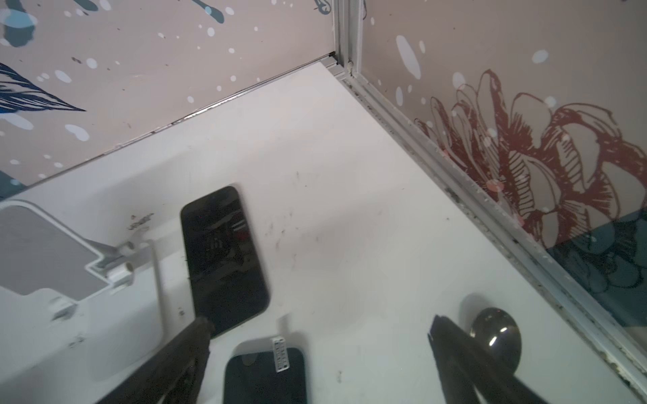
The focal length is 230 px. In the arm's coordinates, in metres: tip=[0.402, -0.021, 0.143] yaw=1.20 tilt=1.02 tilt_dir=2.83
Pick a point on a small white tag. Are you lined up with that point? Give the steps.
Small white tag: at (281, 359)
Where the gripper would land, going straight down: (334, 337)
Error right in the picture ≈ -0.045 m
Error up in the picture ≈ -0.015 m
Picture right, in the arm's axes = (cos(yaw), sin(yaw)) = (cos(1.20), sin(1.20)) = (0.362, 0.932)
Picture up, in the arm's axes = (-sin(yaw), cos(yaw)) = (-0.932, 0.362)
Move = error right × picture right + error up × picture up = -0.045 × (0.362, 0.932) + (-0.015) × (-0.932, 0.362) = (-0.002, -0.047) m
New position = tip + move = (0.402, -0.021) + (-0.002, -0.047) = (0.400, -0.068) m
Length of the move = √((-0.002)² + (-0.047)²) = 0.047 m
Lined up (within 0.02 m)? 0.047 ≥ 0.02, so no
